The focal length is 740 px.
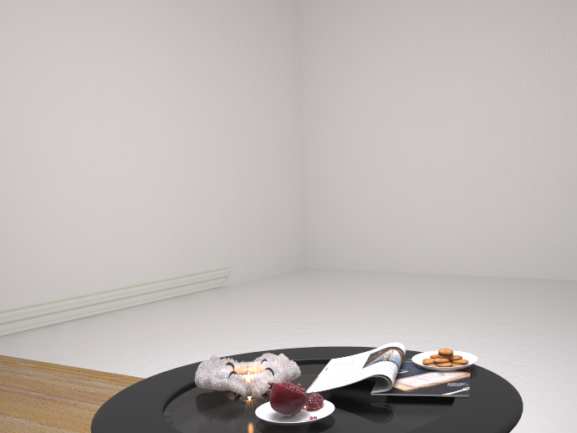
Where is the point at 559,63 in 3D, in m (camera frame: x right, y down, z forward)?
(2.22, -1.26, 5.89)

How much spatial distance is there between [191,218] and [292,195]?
143 centimetres

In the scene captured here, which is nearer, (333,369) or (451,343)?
(333,369)

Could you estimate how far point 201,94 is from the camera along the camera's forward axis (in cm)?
622

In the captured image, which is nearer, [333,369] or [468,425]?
[468,425]

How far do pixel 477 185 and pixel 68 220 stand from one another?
11.1 feet

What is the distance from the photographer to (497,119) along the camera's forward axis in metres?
6.23

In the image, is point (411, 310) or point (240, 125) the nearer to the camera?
point (411, 310)

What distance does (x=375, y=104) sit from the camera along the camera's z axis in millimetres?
6914

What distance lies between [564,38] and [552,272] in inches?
76.0

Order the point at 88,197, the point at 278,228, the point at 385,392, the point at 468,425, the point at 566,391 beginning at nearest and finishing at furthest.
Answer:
the point at 468,425
the point at 385,392
the point at 566,391
the point at 88,197
the point at 278,228

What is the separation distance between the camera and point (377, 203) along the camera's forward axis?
6.98 meters

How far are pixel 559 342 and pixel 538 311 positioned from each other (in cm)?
87

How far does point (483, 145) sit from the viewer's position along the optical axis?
632 cm

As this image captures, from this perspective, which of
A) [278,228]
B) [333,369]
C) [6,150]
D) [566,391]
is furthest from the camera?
[278,228]

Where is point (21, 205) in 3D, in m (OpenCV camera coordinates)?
(-1.69, -0.07, 4.88)

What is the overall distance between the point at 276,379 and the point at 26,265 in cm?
358

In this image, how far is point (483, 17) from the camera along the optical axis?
6240 millimetres

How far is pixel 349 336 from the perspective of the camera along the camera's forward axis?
4304mm

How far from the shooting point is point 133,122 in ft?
18.5

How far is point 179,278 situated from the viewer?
5.98 m

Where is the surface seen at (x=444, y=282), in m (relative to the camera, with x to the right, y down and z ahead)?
(1.31, 0.55, 6.17)

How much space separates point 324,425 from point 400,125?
5.50 metres
